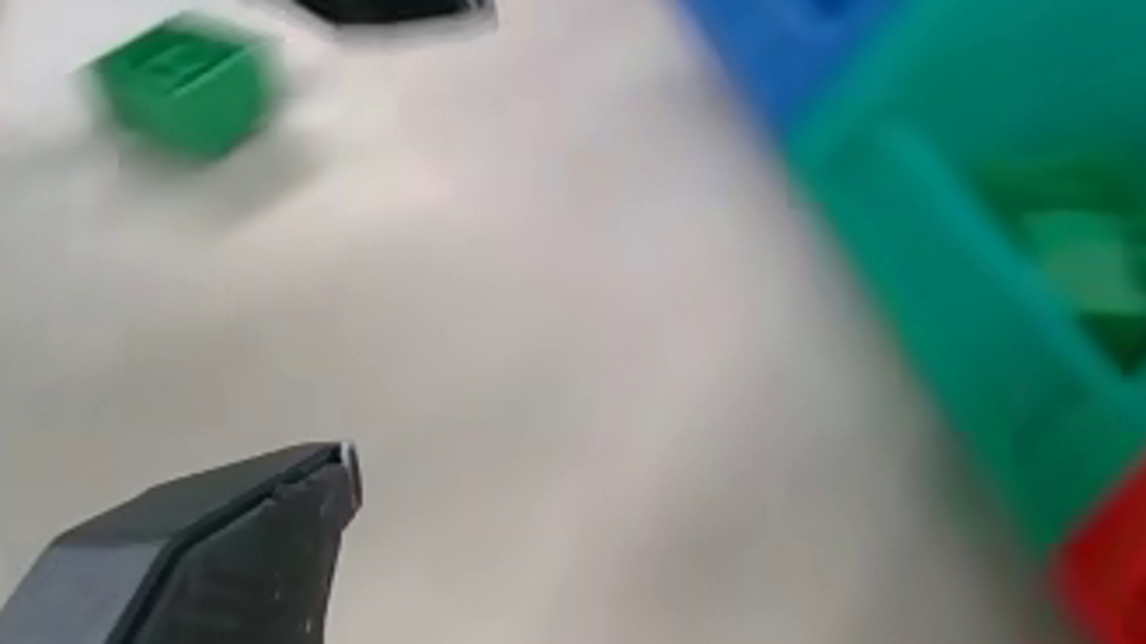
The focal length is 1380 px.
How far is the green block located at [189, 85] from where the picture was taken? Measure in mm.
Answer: Close to 343mm.
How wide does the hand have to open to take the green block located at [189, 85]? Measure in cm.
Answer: 4cm wide.
